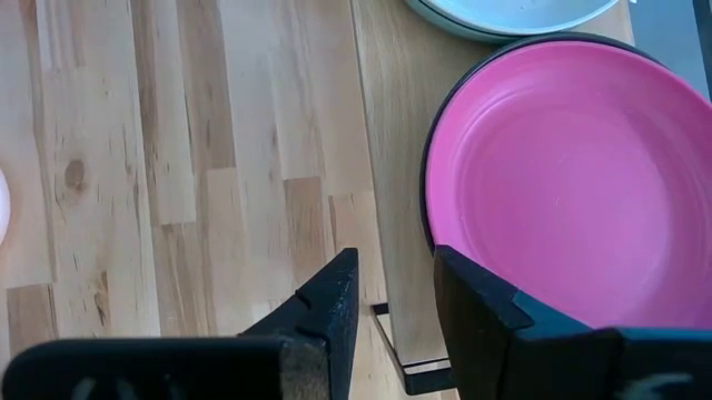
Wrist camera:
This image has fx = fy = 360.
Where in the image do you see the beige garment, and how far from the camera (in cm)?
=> I can't answer that: there isn't a beige garment in the photo.
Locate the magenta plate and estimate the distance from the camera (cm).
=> (556,177), 22.5 cm
